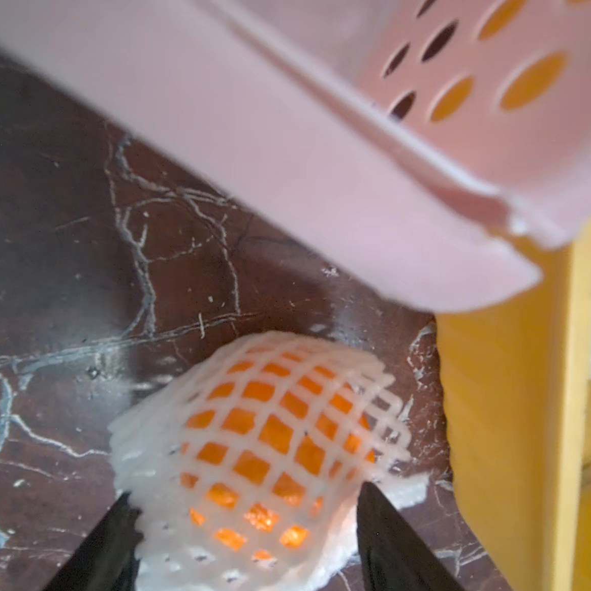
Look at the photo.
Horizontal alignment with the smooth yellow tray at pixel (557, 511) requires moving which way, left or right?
Right

